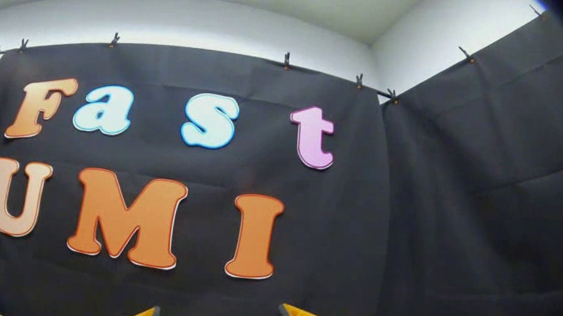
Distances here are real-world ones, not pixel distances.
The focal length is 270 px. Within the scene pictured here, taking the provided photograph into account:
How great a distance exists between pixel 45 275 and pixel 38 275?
0.085 ft

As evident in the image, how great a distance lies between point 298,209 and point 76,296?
2.372ft

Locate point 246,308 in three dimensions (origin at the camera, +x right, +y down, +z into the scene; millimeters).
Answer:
(-80, 473, 658)

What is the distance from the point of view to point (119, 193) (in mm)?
643

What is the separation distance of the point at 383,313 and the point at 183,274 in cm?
73.2

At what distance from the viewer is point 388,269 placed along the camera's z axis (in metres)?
0.872

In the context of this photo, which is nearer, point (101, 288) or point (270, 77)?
point (101, 288)

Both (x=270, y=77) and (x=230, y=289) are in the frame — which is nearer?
(x=230, y=289)

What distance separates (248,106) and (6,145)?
83.5cm

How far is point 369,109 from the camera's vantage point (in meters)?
1.082

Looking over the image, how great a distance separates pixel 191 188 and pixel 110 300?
0.433m

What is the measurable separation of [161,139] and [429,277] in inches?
38.90

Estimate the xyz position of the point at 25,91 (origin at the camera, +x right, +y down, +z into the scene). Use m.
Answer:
(-0.859, -0.346, 0.636)

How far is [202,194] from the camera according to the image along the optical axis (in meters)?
0.723

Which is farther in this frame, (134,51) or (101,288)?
(134,51)

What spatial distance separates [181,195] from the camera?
27.52 inches

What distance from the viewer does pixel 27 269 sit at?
0.464 meters

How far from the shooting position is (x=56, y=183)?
0.588 meters

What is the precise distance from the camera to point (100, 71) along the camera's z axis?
75.6 cm

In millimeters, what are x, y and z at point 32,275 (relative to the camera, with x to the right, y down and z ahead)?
(-699, 352, 466)

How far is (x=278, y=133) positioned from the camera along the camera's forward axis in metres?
0.875
